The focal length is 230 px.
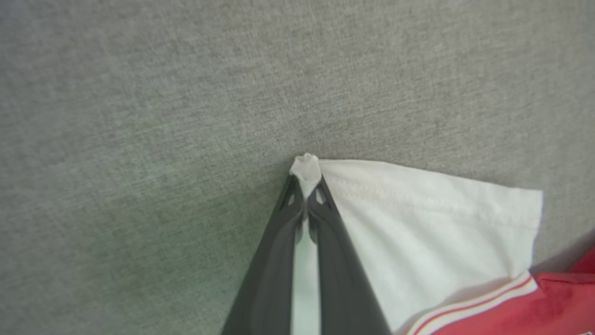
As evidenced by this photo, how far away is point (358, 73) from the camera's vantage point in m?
0.080

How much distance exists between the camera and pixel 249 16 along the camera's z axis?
0.070 meters

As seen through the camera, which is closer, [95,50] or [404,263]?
[95,50]

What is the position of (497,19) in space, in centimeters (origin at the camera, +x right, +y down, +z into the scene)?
(7.7, -5.4, 8.4)

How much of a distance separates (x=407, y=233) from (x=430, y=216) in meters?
0.013

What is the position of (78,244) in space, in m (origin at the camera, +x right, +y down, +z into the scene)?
(-0.081, 0.031, 0.080)

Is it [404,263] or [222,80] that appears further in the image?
[404,263]

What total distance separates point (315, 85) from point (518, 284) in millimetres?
158

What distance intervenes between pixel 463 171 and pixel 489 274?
6.3cm

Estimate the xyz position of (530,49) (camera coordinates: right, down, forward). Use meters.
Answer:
(0.097, -0.046, 0.089)

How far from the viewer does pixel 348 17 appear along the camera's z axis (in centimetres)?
7.5

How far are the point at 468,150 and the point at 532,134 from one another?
0.118 feet

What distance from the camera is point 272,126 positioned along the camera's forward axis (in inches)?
3.13

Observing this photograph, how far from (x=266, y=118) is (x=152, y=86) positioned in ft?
0.121

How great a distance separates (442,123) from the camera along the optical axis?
0.091 meters

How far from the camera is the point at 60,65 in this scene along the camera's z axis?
65 mm

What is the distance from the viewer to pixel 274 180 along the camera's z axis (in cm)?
8.5

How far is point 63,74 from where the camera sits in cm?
6.6

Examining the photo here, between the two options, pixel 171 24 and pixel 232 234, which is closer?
pixel 171 24

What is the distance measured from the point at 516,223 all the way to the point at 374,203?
0.078 meters

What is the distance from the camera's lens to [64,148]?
7.1 cm
